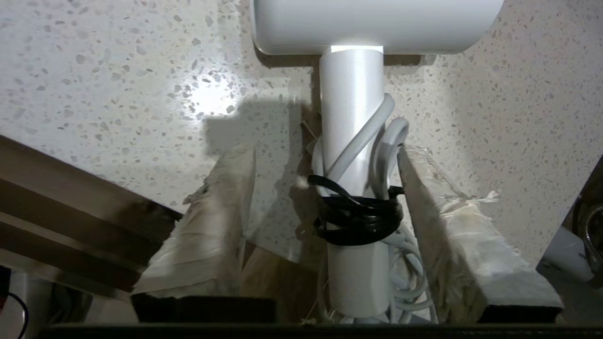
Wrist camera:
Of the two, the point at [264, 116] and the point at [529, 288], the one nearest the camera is the point at [529, 288].
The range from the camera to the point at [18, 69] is 0.17 meters.
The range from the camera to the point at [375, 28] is 0.16 meters.
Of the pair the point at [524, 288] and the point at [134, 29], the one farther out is the point at [134, 29].
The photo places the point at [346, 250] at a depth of 0.18 meters.
